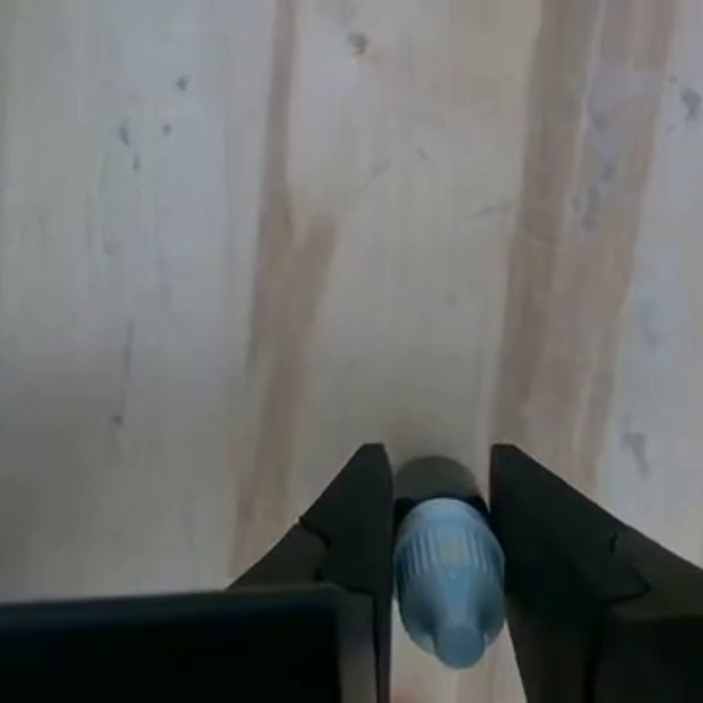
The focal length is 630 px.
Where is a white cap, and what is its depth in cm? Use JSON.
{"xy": [450, 557], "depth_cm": 8.2}
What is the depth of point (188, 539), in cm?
12.2
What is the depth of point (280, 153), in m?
0.115
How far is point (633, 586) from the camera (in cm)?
6.1
